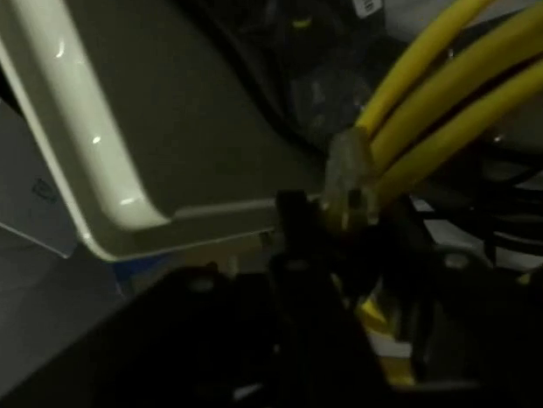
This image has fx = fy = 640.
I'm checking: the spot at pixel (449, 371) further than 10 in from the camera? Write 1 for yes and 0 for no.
0
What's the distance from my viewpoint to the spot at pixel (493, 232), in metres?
0.296 m.
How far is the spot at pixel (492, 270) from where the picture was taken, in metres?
0.128 m.
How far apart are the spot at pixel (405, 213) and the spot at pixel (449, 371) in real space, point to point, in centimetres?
4.9 cm.
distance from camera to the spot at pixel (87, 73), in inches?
7.0 in.
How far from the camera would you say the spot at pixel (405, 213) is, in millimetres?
154 mm.
